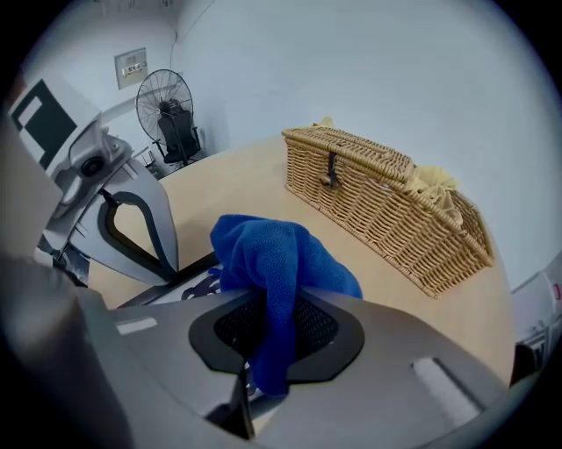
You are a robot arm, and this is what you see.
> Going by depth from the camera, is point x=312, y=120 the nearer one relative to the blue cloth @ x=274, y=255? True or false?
false
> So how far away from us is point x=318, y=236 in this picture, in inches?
6.7 inches
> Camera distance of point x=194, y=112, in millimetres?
1436 millimetres
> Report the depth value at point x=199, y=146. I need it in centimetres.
166.1 centimetres
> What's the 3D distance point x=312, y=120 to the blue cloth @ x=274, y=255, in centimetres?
82.5 centimetres
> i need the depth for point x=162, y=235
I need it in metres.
0.094 metres
